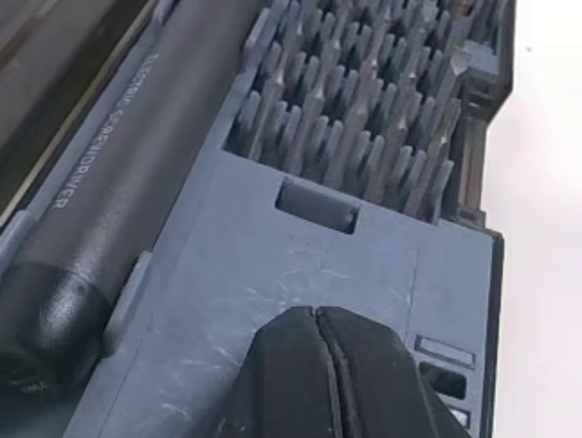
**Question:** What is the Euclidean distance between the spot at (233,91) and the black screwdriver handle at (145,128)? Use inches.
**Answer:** Best guess: 1.1 in.

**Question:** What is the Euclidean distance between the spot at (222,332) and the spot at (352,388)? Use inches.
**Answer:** Best guess: 1.4 in.

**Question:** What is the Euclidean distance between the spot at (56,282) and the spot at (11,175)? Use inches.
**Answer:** Best guess: 1.6 in.

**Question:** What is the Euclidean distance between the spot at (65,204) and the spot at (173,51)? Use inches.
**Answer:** Best guess: 1.7 in.

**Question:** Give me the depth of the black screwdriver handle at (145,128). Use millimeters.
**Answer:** It's 118 mm away.

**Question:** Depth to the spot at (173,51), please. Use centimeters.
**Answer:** Looks like 13.3 cm.

